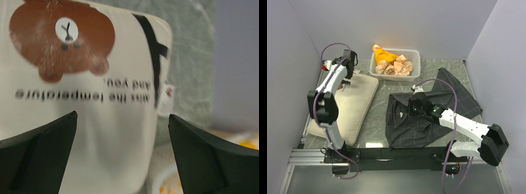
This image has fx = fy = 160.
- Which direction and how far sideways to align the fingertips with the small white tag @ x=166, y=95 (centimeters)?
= 8.5 right
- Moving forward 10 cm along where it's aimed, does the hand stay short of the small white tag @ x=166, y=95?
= Yes.
